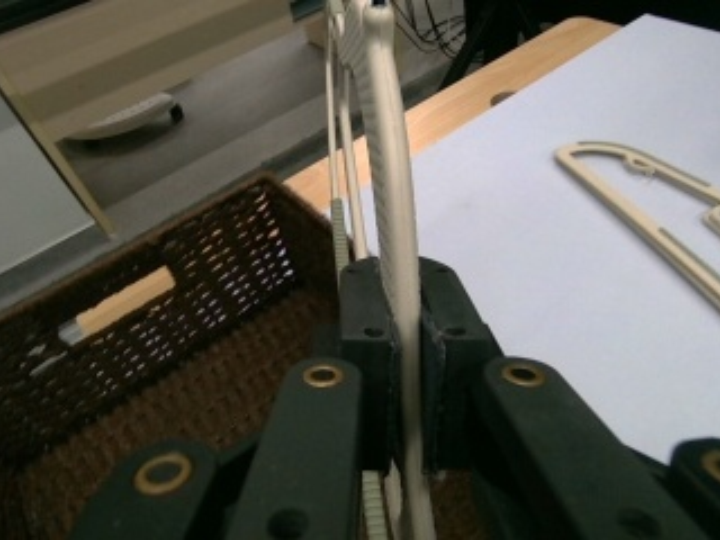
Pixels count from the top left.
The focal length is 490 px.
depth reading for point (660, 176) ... 462 mm.
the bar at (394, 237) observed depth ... 87 mm.
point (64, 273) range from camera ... 1378 mm.
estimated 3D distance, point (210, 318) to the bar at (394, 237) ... 323 mm.
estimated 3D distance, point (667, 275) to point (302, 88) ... 1701 mm.
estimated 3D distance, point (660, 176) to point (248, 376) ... 412 mm.
